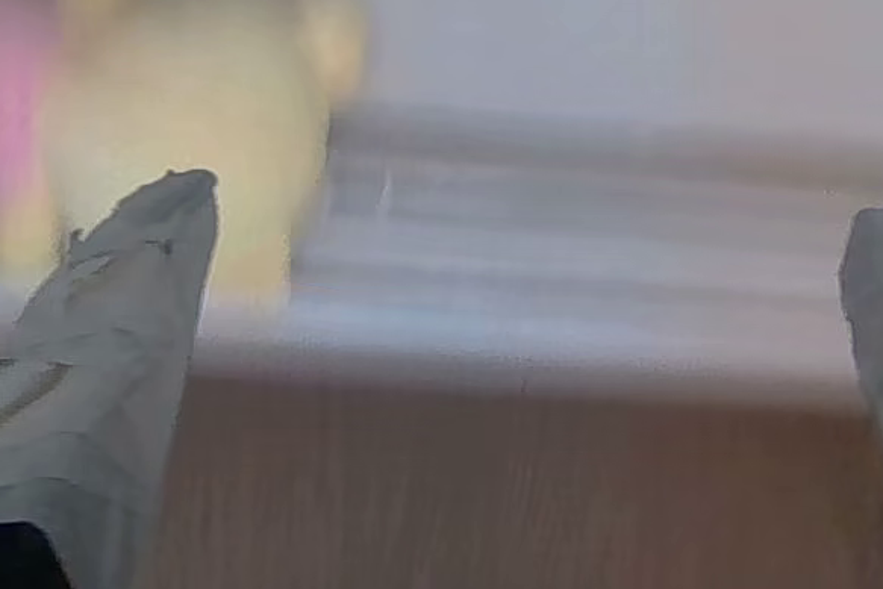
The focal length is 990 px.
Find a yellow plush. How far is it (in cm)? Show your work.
Position in the image: (211, 62)
Opposite edges: (43, 98), (322, 170)
Apparent size = sqrt((322 - 43)^2 + (170 - 98)^2) = 288 px
True size ≈ 10.5 cm
Distance = focal length * true size / apparent size = 990 * 10.5 / 288 = 36.1 cm
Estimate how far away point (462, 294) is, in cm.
43.8
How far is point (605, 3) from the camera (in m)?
0.46
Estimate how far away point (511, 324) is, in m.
0.44
